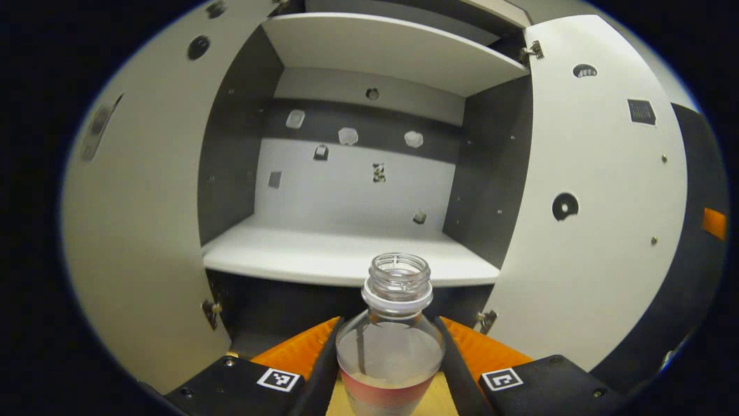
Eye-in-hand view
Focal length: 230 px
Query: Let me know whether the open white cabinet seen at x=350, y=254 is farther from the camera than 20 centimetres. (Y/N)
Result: Y
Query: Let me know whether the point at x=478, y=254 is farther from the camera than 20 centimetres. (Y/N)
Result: Y
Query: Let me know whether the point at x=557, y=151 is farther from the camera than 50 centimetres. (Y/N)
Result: N
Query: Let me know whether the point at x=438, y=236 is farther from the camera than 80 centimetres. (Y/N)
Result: N
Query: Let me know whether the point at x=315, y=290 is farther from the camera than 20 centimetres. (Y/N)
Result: Y
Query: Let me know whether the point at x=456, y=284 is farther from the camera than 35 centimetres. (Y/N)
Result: N
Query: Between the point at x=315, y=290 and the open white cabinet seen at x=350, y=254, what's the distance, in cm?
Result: Best guess: 20.9 centimetres.
